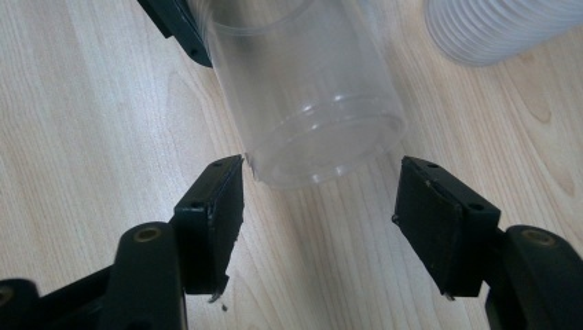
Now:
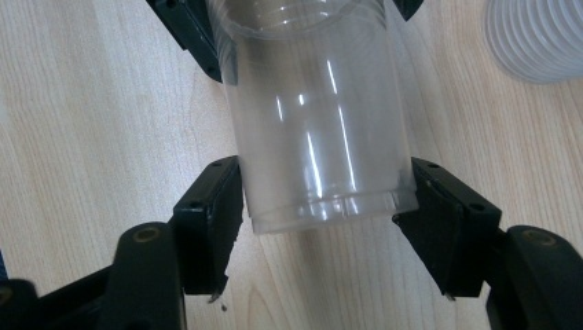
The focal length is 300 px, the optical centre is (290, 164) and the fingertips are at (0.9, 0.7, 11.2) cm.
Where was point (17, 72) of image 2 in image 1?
[4, 90]
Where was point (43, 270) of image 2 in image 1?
[34, 274]
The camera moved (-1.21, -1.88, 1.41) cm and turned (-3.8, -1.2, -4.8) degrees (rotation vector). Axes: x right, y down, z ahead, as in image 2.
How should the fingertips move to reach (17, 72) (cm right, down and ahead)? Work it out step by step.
Same point in image 1: (4, 90)
Lens distortion: small
Without the rotation = (4, 90) rotated by (3.8, 1.2, 4.8) degrees = (18, 47)
Parallax in y = 47 - 72 = -25 px
Pixels from centre = 47 - 164 = -117 px
Depth = (focal length * move down - pixels from centre * move ahead) / parallax = (300 * (-1.88) - (-117) * 1.41) / (-25) = (-564 - (-164.97)) / (-25) = -399.03 / (-25) = 16.0 cm
Right of the camera ~ -14.7 cm
Down from the camera ~ -5.0 cm
From the fingertips = (right, down, depth) - fingertips = (-14.7, -5.0, 16.0) - (0.9, 0.7, 11.2) = (-15.6, -5.7, 4.8) cm
Is that point where the fingertips would close? no
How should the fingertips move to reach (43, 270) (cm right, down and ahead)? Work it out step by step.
Same point in image 1: (34, 274)
Lens distortion: small
Without the rotation = (34, 274) rotated by (3.8, 1.2, 4.8) degrees = (42, 230)
Parallax in y = 230 - 270 = -40 px
Pixels from centre = 230 - 164 = 66 px
Depth = (focal length * move down - pixels from centre * move ahead) / parallax = (300 * (-1.88) - 66 * 1.41) / (-40) = (-564 - 93.06) / (-40) = -657.06 / (-40) = 16.4 cm
Right of the camera ~ -13.7 cm
Down from the camera ~ 5.8 cm
From the fingertips = (right, down, depth) - fingertips = (-13.7, 5.8, 16.4) - (0.9, 0.7, 11.2) = (-14.6, 5.1, 5.2) cm
Is that point where the fingertips would close? no
